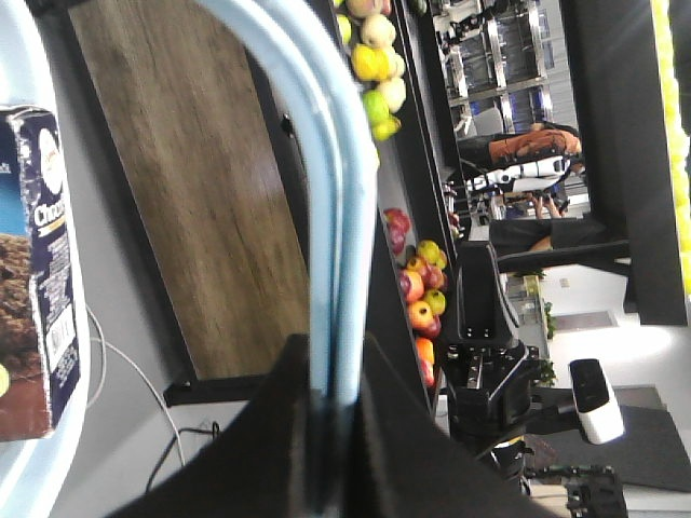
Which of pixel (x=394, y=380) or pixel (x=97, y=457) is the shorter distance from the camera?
pixel (x=394, y=380)
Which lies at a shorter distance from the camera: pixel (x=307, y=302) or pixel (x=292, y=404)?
pixel (x=292, y=404)
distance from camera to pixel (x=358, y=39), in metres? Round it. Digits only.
1.3
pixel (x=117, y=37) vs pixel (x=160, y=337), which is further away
pixel (x=160, y=337)
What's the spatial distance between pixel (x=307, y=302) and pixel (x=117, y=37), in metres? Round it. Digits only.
0.7
